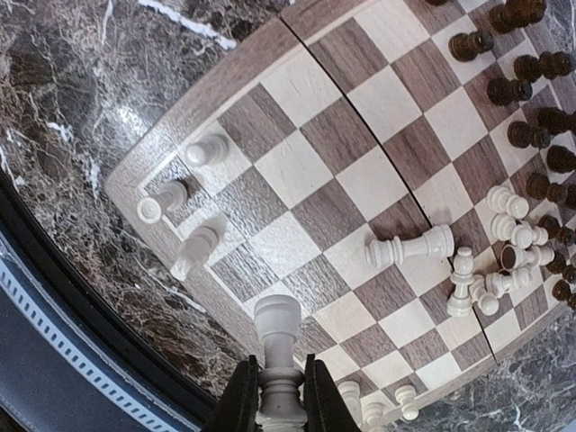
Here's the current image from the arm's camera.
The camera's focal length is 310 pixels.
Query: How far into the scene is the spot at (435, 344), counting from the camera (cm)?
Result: 18.3 cm.
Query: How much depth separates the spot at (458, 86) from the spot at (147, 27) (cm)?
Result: 2.6 cm.
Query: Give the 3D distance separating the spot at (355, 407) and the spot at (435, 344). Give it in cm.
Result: 7.0 cm.
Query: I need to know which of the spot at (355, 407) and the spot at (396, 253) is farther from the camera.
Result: The spot at (355, 407).
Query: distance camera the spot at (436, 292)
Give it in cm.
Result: 17.1 cm.
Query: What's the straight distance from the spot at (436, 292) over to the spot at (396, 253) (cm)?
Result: 5.0 cm.
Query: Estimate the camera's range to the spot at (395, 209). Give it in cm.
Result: 15.8 cm.
